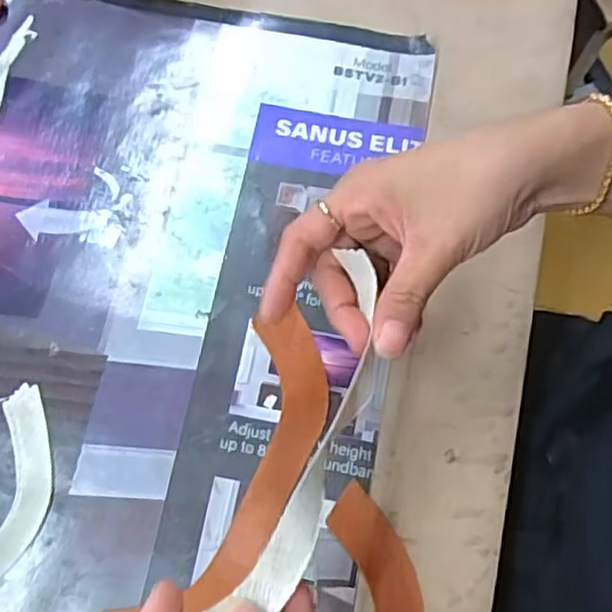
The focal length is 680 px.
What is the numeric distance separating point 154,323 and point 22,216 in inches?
4.18

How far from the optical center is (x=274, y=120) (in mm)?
432

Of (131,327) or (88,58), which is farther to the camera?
(88,58)

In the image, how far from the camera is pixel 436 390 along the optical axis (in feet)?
1.248

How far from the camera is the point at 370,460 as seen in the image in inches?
14.33

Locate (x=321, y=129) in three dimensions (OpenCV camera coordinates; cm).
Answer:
(0.9, -11.1, 43.0)

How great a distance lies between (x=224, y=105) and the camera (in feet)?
1.425

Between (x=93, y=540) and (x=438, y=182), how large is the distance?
0.802 feet

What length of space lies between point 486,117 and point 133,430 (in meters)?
0.291

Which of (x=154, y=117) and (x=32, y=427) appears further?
(x=154, y=117)

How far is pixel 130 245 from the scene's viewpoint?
1.293ft

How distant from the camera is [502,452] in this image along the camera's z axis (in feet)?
1.210

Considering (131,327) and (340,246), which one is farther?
(131,327)

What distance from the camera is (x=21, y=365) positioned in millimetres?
366

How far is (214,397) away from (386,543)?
4.64 inches

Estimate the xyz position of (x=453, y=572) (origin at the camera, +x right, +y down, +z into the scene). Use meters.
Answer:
(0.074, 0.136, 0.347)

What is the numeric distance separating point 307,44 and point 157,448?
0.906 ft

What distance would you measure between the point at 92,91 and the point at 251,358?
0.672 feet

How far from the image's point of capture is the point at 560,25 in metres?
0.467

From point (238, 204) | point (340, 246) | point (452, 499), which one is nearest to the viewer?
point (340, 246)

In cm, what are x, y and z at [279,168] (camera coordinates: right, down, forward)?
(-1.7, -8.4, 41.9)

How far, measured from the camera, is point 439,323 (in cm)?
39.4

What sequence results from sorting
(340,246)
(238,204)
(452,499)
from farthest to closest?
(238,204) → (452,499) → (340,246)
